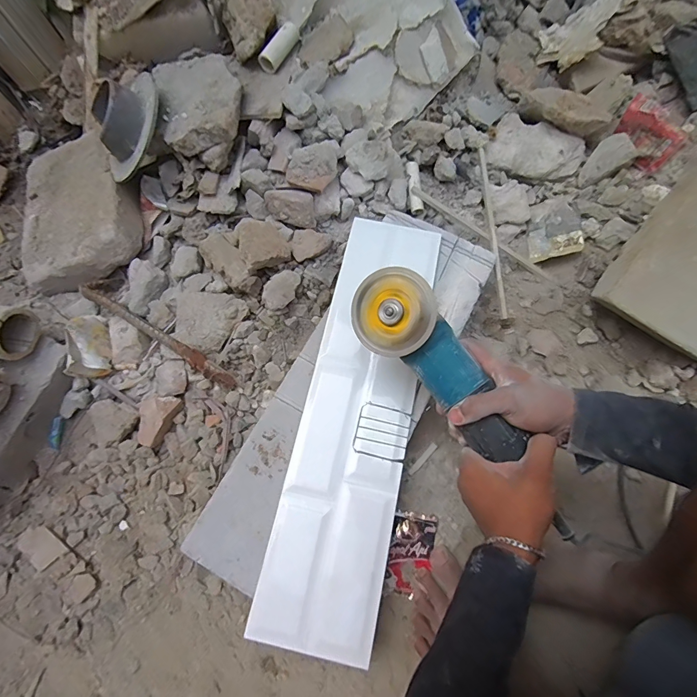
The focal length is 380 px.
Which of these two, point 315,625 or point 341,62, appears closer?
point 315,625

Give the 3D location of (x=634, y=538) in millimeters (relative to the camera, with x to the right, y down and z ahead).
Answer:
(406, 270, 538)

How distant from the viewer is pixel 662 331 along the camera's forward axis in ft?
1.809

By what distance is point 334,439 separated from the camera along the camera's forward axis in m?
0.517

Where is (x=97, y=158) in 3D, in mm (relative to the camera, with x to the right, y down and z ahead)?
(-449, -341, 681)

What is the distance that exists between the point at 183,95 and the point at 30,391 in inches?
20.75

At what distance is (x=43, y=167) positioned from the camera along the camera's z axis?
71.9 cm

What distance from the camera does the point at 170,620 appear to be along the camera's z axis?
524 millimetres

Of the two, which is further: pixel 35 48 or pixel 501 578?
pixel 35 48

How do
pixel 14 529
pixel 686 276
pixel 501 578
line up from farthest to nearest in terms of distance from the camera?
pixel 14 529, pixel 686 276, pixel 501 578

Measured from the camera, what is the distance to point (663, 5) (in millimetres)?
652

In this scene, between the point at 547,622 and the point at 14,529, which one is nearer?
the point at 547,622

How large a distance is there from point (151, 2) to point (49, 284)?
1.673 ft

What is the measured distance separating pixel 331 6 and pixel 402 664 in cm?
100.2

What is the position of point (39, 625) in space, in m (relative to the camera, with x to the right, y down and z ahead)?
(-0.423, 0.380, 0.530)

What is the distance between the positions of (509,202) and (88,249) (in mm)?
718

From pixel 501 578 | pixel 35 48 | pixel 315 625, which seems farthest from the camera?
pixel 35 48

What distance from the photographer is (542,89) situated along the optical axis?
2.205 feet

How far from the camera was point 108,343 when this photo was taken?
2.122 feet

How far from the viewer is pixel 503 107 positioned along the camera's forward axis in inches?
28.39

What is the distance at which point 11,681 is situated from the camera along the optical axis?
51.6 cm

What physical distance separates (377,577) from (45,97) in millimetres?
1107

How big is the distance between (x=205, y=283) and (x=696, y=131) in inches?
32.93
